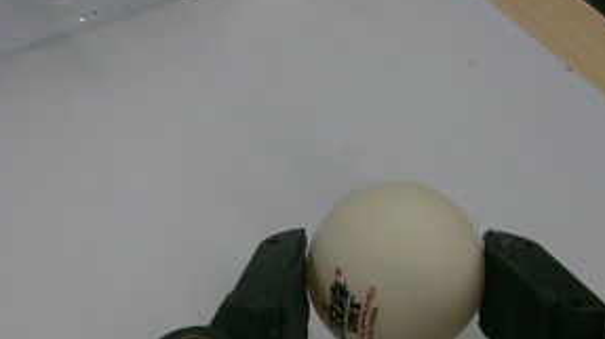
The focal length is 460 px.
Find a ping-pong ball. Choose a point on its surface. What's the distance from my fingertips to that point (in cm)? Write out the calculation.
Where the fingertips would meet: pixel (393, 266), depth ≈ 11.2 cm
Ping-pong ball: pixel (397, 266), depth ≈ 8.2 cm
Ahead = object depth − fingertip depth = 8.2 − 11.2 = -3.0 cm
Right of the fingertips ≈ -0.2 cm
Down from the fingertips ≈ -0.2 cm
Total distance = √(ahead² + right² + down²) = √((-3.0)² + (-0.2)² + (-0.2)²) = 3.0 cm
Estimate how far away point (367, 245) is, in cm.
8.3
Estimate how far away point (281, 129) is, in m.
0.207
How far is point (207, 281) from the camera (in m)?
0.171
